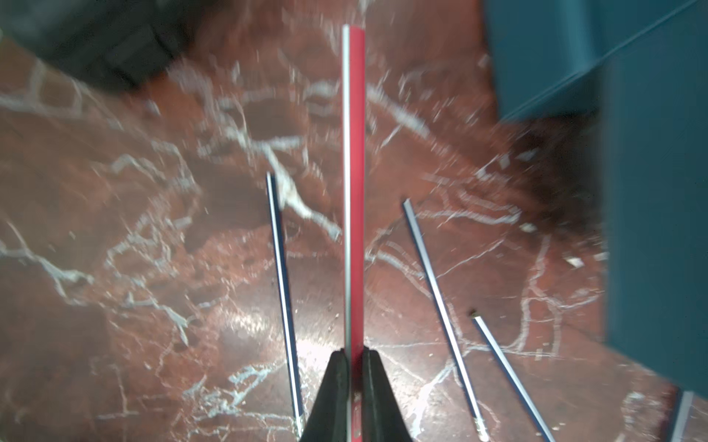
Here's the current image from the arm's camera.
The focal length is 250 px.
How far away does the spot at pixel 383,221 sit from the point where this was shot?
The depth is 20 cm.
What's the depth to the spot at pixel 454,381?
It's about 20 cm away.
What distance separates the spot at pixel 191,21 from the camera?
The camera is 19 cm from the spot at pixel 191,21.
